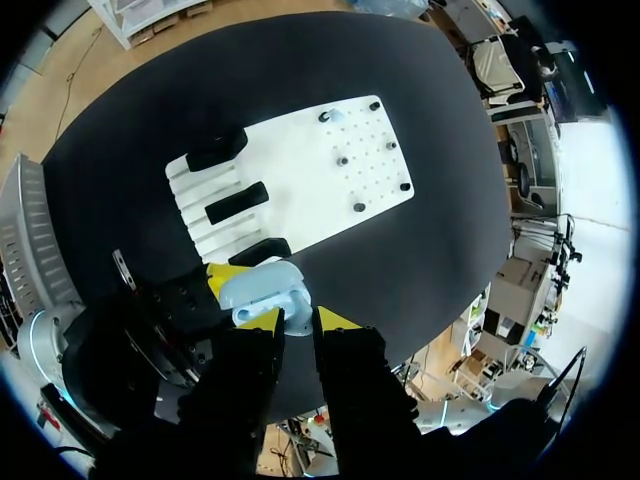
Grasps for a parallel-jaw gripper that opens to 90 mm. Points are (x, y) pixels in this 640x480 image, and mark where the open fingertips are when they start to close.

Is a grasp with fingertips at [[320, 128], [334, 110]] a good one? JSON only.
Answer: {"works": true}

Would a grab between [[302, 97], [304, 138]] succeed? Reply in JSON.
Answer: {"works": false, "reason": "misses"}

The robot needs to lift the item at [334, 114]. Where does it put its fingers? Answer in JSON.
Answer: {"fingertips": [[323, 133], [333, 106]]}

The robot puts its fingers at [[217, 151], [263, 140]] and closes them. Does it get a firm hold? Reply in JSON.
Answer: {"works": false, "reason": "finger_hits_object"}

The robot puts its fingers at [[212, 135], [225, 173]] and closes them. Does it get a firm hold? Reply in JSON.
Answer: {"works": true}

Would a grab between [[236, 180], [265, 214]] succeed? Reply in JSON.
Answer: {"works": true}

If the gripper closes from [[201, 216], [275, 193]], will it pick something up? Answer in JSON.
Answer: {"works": true}

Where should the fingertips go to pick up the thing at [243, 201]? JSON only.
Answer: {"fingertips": [[229, 185], [245, 221]]}

